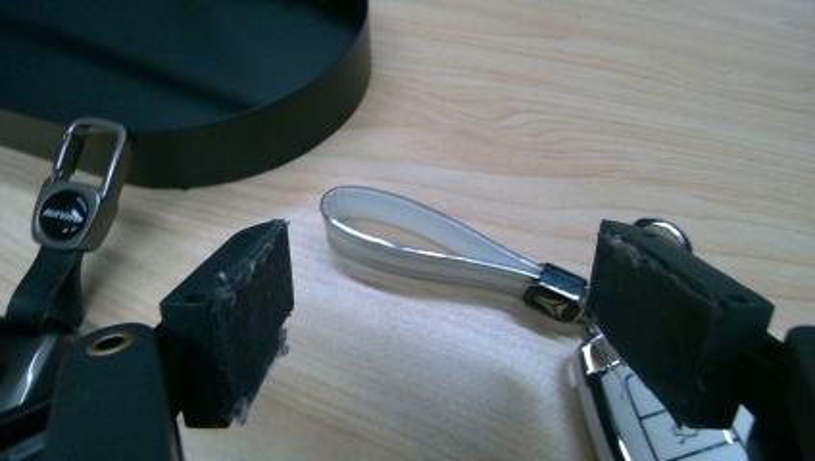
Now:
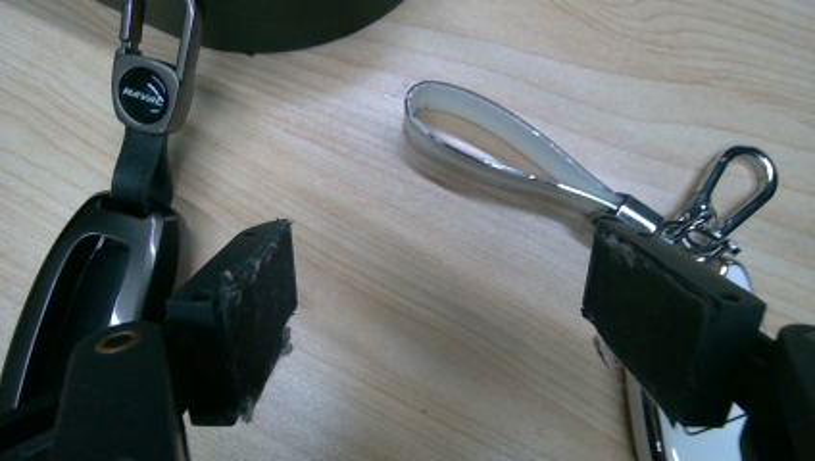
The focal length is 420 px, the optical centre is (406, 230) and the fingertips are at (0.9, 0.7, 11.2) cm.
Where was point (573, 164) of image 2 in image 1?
[493, 245]
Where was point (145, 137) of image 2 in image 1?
[57, 254]
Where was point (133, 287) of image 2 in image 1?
out of view
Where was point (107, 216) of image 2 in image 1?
out of view
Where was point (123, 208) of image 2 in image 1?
[14, 328]
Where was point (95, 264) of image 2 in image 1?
out of view
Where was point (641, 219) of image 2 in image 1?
[564, 285]
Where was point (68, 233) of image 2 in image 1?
out of view
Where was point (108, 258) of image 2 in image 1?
out of view
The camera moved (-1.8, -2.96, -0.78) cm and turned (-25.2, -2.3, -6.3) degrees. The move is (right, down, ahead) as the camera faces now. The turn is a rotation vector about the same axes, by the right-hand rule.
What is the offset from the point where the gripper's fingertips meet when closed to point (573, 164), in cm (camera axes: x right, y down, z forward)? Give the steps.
Match in image 1: (493, 245)
Lens distortion: small
With the camera's turn undone = (493, 245) rotated by (25.2, 2.3, 6.3) degrees = (527, 62)
Shift in y = 62 - 164 = -102 px
Pixels from centre = 62 - 230 = -168 px
Depth = (focal length * move down - pixels from centre * move ahead) / shift = (420 * (-2.96) - (-168) * (-0.78)) / (-102) = (-1243.2 - 131.04) / (-102) = -1374.24 / (-102) = 13.5 cm
Right of the camera = (x - centre x) * depth / focal length = (573 - 406) * 13.5 / 420 = 5.4 cm
Down from the camera = (y - centre y) * depth / focal length = (164 - 230) * 13.5 / 420 = -2.1 cm
Offset = (right, down, depth) - fingertips = (5.4, -2.1, 13.5) - (0.9, 0.7, 11.2) = (4.5, -2.8, 2.3) cm
Between the fingers? no
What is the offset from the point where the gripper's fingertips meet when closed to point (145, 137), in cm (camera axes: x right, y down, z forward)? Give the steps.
Match in image 1: (57, 254)
Lens distortion: small
With the camera's turn undone = (57, 254) rotated by (25.2, 2.3, 6.3) degrees = (63, 22)
Shift in y = 22 - 137 = -115 px
Pixels from centre = 22 - 230 = -208 px
Depth = (focal length * move down - pixels from centre * move ahead) / shift = (420 * (-2.96) - (-208) * (-0.78)) / (-115) = (-1243.2 - 162.24) / (-115) = -1405.44 / (-115) = 12.2 cm
Right of the camera = (x - centre x) * depth / focal length = (145 - 406) * 12.2 / 420 = -7.6 cm
Down from the camera = (y - centre y) * depth / focal length = (137 - 230) * 12.2 / 420 = -2.7 cm
Offset = (right, down, depth) - fingertips = (-7.6, -2.7, 12.2) - (0.9, 0.7, 11.2) = (-8.5, -3.4, 1.0) cm
Between the fingers? no
